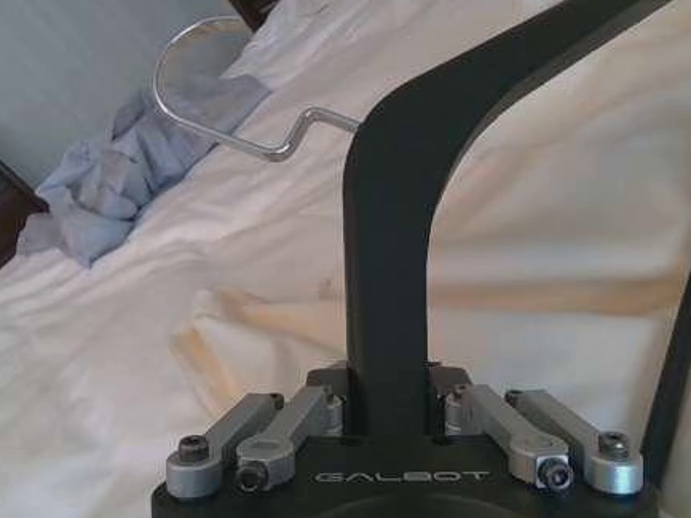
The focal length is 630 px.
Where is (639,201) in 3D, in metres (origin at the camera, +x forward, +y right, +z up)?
(0.262, 0.123, 0.024)

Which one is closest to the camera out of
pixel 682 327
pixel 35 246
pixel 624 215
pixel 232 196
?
pixel 682 327

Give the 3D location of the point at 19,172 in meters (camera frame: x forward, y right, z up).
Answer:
(3.035, -1.578, 0.420)

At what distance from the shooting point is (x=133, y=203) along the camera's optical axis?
0.868 meters

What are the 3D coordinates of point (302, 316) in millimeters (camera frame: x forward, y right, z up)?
(323, -22, -29)

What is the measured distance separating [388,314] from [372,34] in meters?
0.727

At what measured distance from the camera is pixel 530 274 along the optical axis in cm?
28.2

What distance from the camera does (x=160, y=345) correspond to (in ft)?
1.567

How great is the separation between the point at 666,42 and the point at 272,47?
1.215 metres

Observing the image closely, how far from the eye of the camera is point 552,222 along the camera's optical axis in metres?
0.289

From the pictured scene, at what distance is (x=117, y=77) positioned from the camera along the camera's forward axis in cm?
325.4

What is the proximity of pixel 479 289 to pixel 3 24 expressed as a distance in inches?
131.57

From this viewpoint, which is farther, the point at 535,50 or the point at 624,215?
the point at 624,215

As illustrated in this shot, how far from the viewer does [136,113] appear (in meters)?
1.082

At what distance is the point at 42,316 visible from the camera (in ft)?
2.728

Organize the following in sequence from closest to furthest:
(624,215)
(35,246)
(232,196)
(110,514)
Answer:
1. (624,215)
2. (110,514)
3. (232,196)
4. (35,246)

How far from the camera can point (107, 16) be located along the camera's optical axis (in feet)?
10.503

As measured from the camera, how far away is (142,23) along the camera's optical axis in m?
3.300

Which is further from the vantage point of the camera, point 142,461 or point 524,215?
point 142,461

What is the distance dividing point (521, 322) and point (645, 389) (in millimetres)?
63

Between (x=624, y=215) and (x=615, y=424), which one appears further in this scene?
(x=624, y=215)

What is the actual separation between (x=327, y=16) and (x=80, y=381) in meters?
0.861

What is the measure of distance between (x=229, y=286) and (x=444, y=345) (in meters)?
0.256
